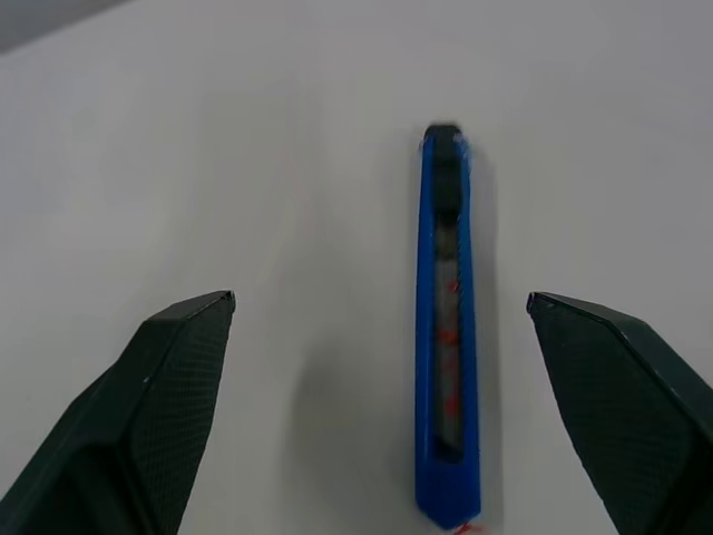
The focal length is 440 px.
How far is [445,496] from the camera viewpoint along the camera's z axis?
11.2 centimetres

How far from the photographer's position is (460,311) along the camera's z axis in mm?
133

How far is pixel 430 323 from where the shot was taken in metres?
0.133

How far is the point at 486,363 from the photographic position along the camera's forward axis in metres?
0.134

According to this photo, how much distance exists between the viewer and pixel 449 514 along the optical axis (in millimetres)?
110

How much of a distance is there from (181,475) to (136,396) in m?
0.019

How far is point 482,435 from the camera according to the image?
12.3 centimetres

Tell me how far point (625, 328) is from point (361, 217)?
0.109 metres

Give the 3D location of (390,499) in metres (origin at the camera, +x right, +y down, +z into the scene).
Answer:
(0.009, 0.062, 0.117)

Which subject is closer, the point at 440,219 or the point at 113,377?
the point at 113,377

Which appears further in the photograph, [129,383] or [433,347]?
[433,347]

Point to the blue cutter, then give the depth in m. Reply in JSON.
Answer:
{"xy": [446, 336], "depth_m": 0.129}

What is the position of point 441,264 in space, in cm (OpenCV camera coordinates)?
(2.7, -0.1, 14.0)

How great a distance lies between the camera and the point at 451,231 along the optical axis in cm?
14.5

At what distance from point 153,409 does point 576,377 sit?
7.3 cm

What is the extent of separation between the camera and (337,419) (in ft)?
0.422
